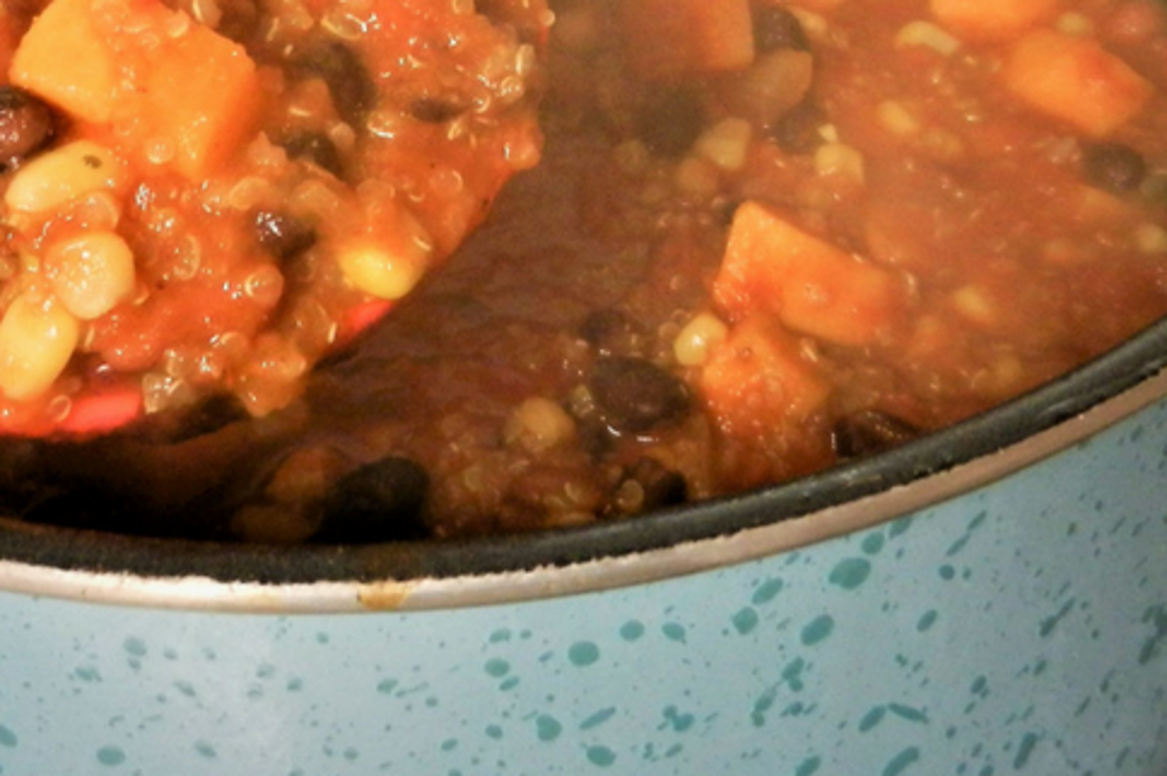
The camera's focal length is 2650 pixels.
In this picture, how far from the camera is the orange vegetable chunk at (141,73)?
roughly 9.5 inches
